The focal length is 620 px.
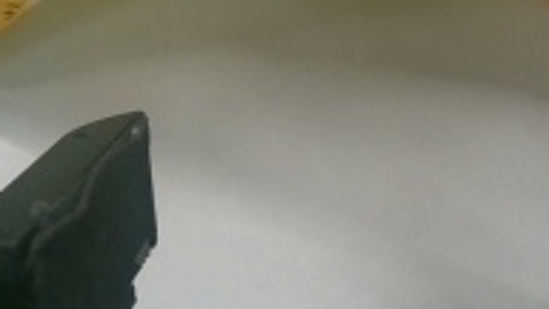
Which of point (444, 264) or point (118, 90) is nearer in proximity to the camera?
point (444, 264)

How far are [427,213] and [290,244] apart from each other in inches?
1.40

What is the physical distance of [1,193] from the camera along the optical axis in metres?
0.077

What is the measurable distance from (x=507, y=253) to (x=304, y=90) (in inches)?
2.75

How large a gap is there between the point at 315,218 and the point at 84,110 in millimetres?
75

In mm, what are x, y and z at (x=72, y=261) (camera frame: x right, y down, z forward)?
(-23, 12, 75)

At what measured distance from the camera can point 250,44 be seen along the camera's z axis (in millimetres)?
185

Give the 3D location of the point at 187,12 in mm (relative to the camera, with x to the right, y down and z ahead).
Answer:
(-26, -44, 192)

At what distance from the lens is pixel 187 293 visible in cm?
15.7

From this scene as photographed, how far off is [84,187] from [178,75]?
10.9 cm

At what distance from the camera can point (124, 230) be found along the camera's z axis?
90 mm

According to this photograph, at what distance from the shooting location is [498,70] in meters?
0.170

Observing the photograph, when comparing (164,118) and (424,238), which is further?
(164,118)

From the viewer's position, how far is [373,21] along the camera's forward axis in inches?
7.18

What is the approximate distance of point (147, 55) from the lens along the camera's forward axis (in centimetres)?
18.8

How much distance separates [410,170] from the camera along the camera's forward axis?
0.531 ft

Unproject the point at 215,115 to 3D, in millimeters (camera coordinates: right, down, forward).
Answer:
(-16, -11, 177)

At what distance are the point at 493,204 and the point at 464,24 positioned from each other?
56mm

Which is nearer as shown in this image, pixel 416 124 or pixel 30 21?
pixel 416 124

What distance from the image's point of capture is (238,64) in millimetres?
183

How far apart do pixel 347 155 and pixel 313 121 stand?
0.014m
